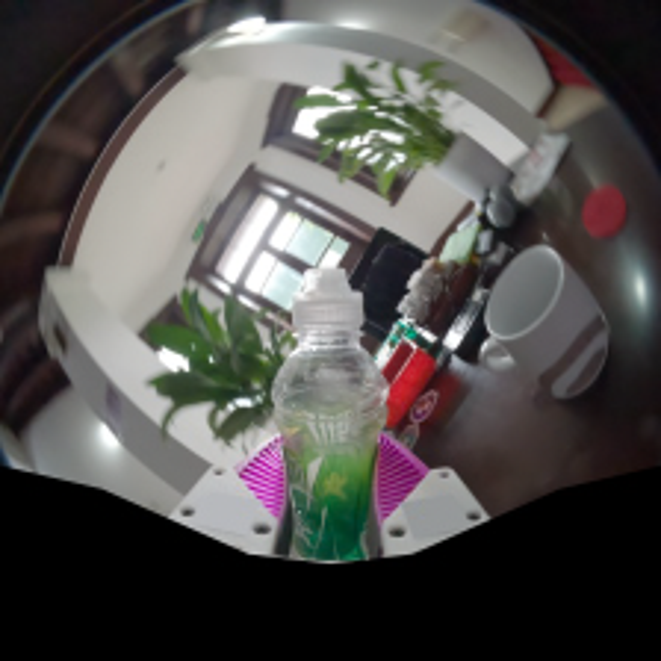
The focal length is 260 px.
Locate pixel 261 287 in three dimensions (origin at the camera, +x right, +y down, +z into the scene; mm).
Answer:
(-1043, -608, 3662)

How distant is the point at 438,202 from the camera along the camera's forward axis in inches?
119.76

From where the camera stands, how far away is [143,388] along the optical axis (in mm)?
1052

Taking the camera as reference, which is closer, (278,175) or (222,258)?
(278,175)

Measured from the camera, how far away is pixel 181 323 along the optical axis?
11.231ft

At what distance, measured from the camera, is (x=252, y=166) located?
303.5 centimetres

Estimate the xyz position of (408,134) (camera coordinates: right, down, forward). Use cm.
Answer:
(18.1, -46.1, 45.7)

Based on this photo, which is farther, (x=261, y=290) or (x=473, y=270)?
(x=261, y=290)

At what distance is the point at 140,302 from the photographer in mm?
2851

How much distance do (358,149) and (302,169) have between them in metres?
3.033

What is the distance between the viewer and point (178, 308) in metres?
3.375

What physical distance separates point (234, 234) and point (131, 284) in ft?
5.590

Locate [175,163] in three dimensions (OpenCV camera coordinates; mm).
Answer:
(-1823, -1925, 2083)

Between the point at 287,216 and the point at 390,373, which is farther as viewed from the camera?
the point at 287,216

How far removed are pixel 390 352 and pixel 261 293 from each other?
3413 millimetres

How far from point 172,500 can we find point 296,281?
131.22 inches

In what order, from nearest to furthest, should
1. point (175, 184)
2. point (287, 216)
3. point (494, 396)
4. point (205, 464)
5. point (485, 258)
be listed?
1. point (494, 396)
2. point (485, 258)
3. point (205, 464)
4. point (175, 184)
5. point (287, 216)

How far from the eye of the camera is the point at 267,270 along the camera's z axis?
142.18 inches

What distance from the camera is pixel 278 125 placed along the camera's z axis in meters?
2.759

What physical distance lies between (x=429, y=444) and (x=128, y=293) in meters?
3.631

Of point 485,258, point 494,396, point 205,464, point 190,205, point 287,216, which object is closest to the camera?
point 494,396

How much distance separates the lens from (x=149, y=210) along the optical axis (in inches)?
85.93

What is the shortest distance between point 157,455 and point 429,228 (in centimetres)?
373.1
